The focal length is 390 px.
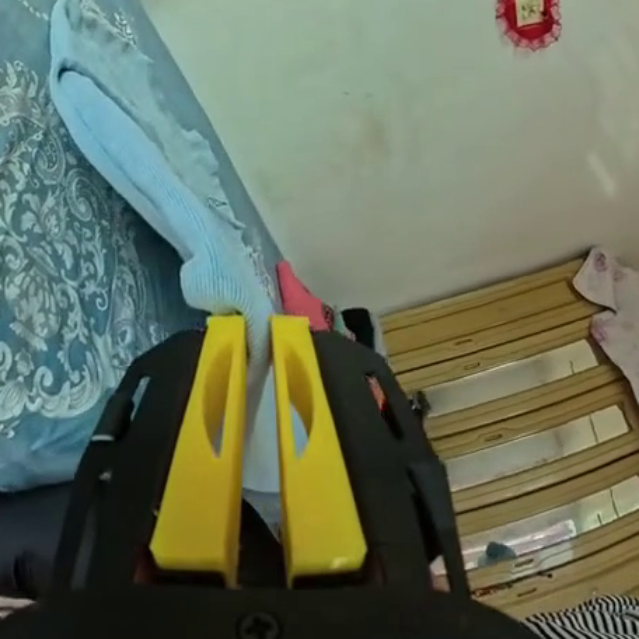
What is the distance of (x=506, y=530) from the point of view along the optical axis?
2002mm

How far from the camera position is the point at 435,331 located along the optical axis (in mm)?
2630

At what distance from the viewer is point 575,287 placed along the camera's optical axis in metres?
2.438

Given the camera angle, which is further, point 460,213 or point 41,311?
point 460,213

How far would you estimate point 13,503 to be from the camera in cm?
43.4

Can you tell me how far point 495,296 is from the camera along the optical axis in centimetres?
262.3

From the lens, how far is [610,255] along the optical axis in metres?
2.540

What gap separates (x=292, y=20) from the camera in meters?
1.113

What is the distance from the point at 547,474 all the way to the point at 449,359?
0.956m

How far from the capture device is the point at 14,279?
353 mm

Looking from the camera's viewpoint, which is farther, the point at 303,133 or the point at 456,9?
the point at 303,133

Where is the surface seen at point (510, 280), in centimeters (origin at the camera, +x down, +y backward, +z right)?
(-27.5, -265.9, 137.3)

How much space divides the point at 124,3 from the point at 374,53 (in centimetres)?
88.4

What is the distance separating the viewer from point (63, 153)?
1.557 feet

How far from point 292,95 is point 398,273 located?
1.378 metres

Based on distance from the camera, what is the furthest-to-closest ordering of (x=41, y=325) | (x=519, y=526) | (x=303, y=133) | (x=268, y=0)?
(x=519, y=526)
(x=303, y=133)
(x=268, y=0)
(x=41, y=325)

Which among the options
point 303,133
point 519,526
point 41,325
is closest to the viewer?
point 41,325

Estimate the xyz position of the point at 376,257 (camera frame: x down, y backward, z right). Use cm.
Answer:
(-36.3, -228.7, 33.7)

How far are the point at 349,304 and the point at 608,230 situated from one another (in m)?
1.971

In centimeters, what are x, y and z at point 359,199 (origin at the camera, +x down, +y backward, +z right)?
(-58.7, -189.4, 20.6)

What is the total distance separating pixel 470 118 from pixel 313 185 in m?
0.780

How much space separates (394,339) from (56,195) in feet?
7.916

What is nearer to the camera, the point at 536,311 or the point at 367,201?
the point at 367,201
